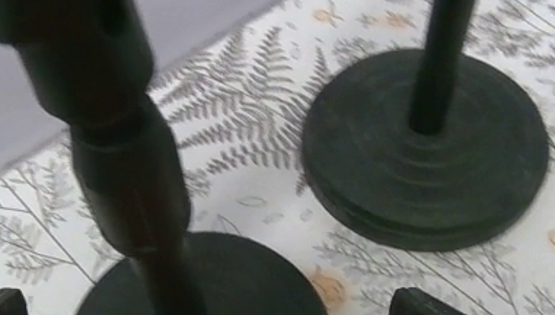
The estimated depth of point (434, 95) from the camera is 0.272 metres.
The estimated depth of point (389, 45) from the camera is 0.353 metres.
The estimated depth of point (230, 238) from the camera is 0.265 metres.
The estimated depth of point (535, 309) from the camera is 0.258 metres.
The estimated depth of point (308, 280) from the camera is 0.254 metres.
